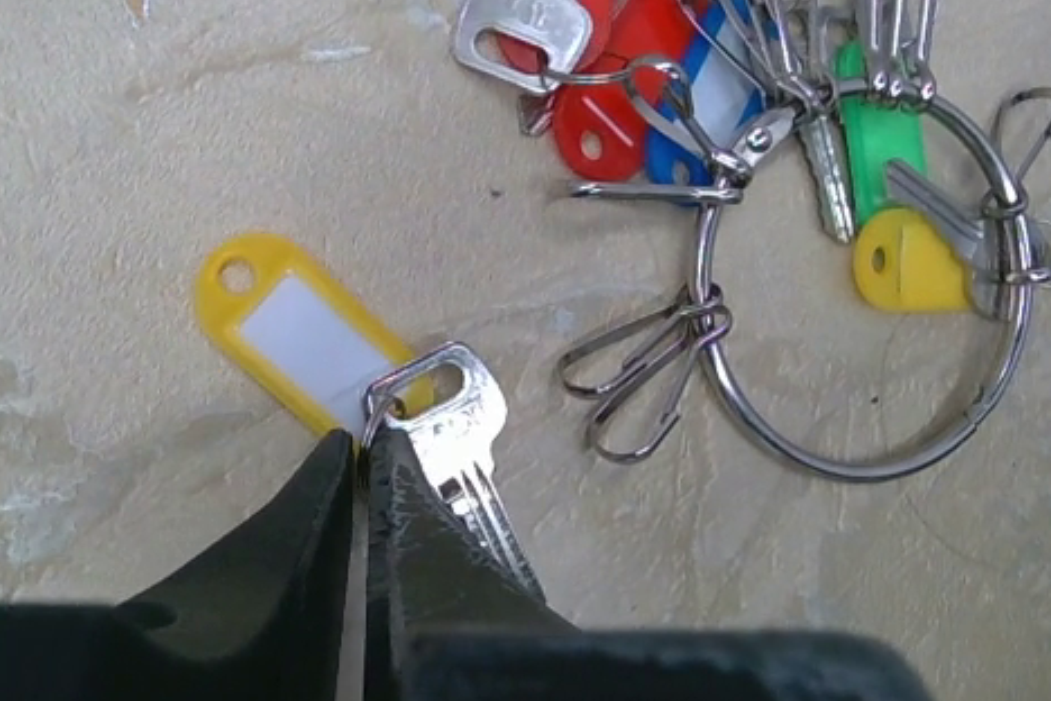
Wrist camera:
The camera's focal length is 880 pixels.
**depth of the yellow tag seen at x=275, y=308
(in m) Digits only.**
0.152

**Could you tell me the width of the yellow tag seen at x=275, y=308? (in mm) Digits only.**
22

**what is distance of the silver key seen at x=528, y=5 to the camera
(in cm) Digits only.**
17.0

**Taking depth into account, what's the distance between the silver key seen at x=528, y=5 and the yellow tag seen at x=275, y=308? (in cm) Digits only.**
7.7

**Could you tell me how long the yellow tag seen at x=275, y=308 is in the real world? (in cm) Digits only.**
3.5

